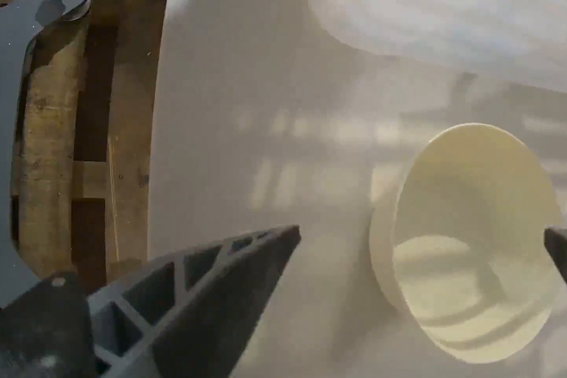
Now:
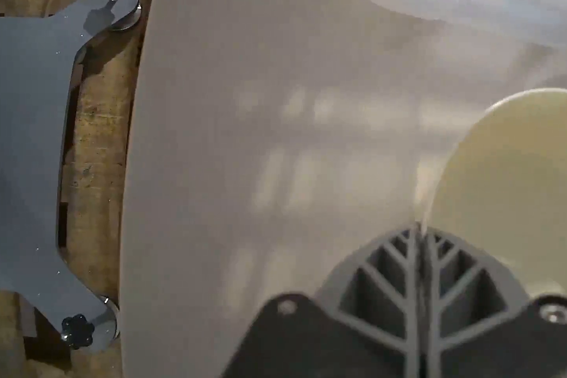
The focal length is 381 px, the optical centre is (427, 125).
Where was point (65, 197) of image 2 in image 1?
[16, 189]
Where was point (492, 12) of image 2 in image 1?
[433, 51]
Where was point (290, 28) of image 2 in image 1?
[274, 62]
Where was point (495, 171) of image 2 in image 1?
[433, 175]
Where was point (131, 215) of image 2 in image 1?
[155, 213]
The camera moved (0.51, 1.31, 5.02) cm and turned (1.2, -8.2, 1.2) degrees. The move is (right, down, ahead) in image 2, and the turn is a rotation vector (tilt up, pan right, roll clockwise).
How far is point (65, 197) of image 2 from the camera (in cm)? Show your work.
In image 1: (16, 189)
Lens distortion: too large to triangulate
Estimated depth ≈ 63.4 cm
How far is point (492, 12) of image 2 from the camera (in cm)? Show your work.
In image 1: (433, 51)
Lens distortion: small
Corrected for the turn = (433, 51) rotated by (-1.2, 8.2, -1.2) degrees = (486, 58)
Parallax in y = 58 − 12 = 46 px
Pixels from centre = 58 − 125 = -67 px
Depth = (focal length × move down − pixels from centre × move ahead) ÷ parallax = (381 × 1.31 − (-67) × 5.02) ÷ 46 = (499.11 − (-336.34)) ÷ 46 = 835.45 ÷ 46 = 18.2 cm
